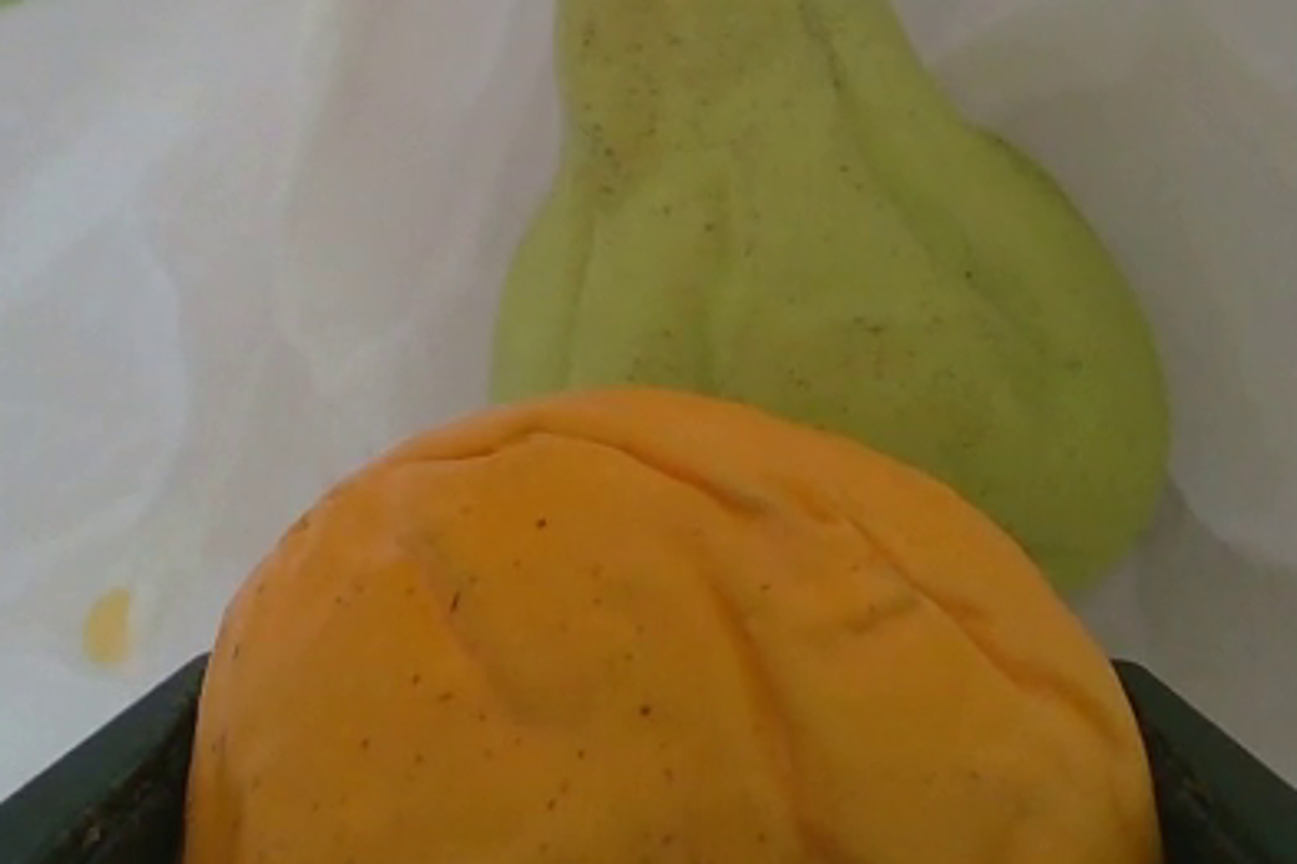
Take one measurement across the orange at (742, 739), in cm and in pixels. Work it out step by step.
Physical size ≈ 5.8 cm
Edge pixels: (196, 739), (1139, 739)
Size in pixels = 1139 − 196 = 943 px
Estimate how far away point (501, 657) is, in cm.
7.6
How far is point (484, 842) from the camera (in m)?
0.070
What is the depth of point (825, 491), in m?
0.084
